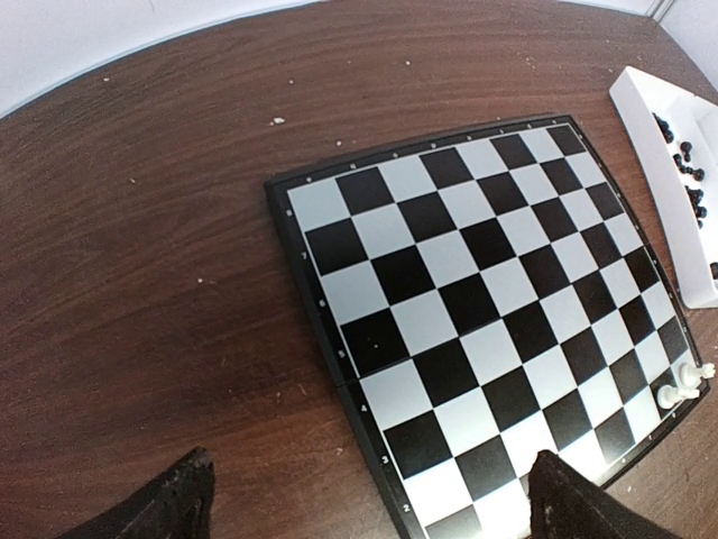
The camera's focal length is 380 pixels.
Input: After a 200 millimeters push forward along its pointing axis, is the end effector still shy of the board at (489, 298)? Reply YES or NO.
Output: NO
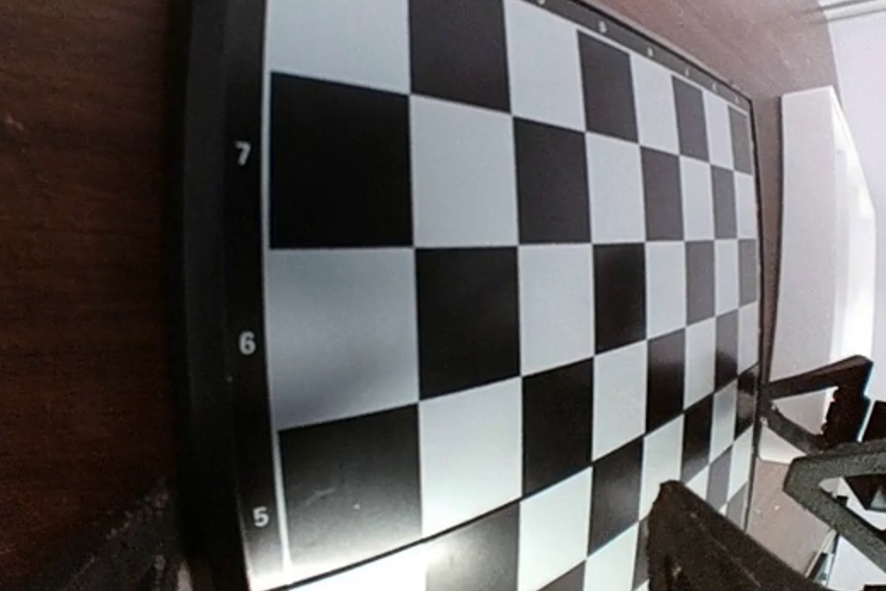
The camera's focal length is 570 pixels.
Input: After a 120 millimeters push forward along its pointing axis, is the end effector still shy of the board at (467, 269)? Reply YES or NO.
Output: NO
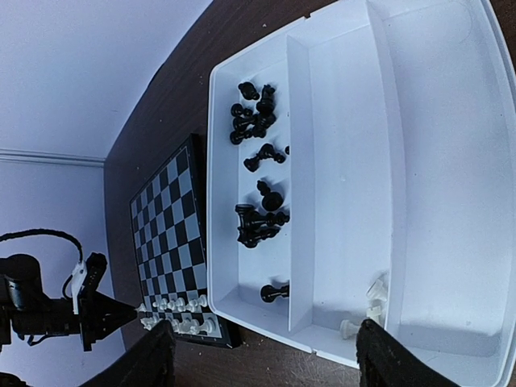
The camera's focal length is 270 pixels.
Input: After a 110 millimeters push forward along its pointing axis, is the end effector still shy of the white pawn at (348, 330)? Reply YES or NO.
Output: NO
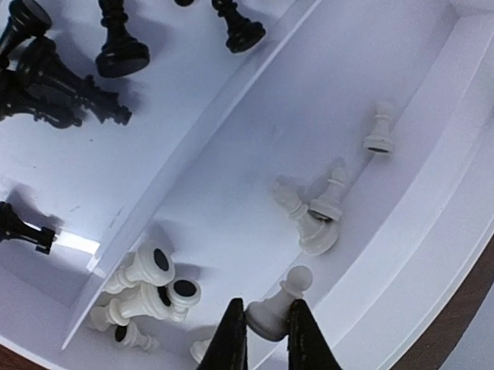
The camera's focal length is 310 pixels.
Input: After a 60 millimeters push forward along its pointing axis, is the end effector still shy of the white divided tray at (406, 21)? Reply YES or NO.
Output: YES
